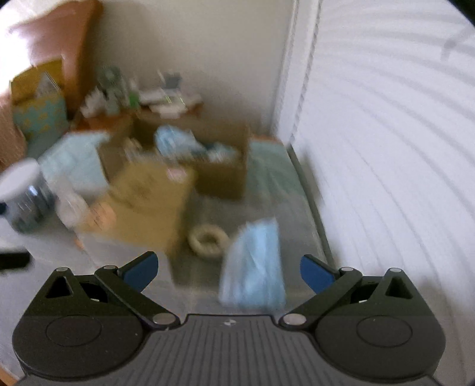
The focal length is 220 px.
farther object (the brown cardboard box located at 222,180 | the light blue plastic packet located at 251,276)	the brown cardboard box
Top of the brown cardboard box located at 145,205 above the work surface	0.061 m
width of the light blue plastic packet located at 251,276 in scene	0.055 m
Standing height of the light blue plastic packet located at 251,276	0.042 m
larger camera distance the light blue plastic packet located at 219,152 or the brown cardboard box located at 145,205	the light blue plastic packet
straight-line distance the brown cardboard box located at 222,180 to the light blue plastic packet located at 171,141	0.110 m
